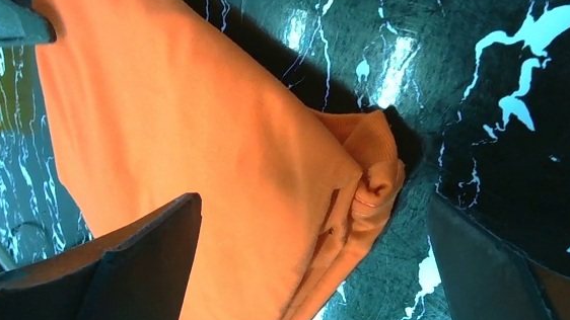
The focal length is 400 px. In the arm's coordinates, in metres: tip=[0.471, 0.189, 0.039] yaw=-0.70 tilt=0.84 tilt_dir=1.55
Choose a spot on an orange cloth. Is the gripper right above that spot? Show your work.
Orange cloth: at (163, 112)
Where the gripper would land: (312, 201)
Offset right in the image ~ -0.084 m
Offset up in the image ~ 0.026 m
Image right, in the arm's axes = (cos(yaw), sin(yaw)) = (cos(-0.70), sin(-0.70)) = (0.765, -0.644)
Image up, in the arm's axes = (-sin(yaw), cos(yaw)) = (0.644, 0.765)
Move = offset right * image right + offset up * image up = -0.084 * (0.765, -0.644) + 0.026 * (0.644, 0.765) = (-0.048, 0.074) m
Target = tip + move = (0.471, 0.189) + (-0.048, 0.074) = (0.423, 0.263) m
Length of the move = sqrt((-0.048)**2 + 0.074**2) = 0.088 m
Lined up (within 0.02 m)? 0.088 >= 0.02, so no
